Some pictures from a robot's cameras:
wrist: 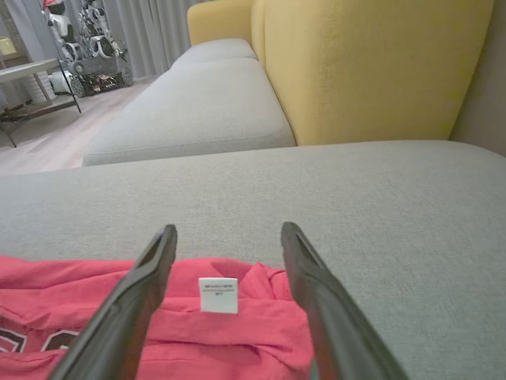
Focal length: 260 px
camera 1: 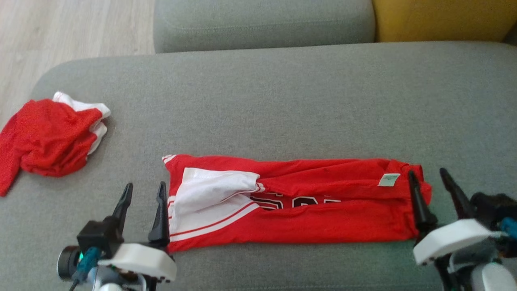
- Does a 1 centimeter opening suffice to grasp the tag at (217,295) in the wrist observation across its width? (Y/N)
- N
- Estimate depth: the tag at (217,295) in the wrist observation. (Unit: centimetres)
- From where the picture was taken, the tag at (217,295) in the wrist observation is about 18.4 centimeters away.
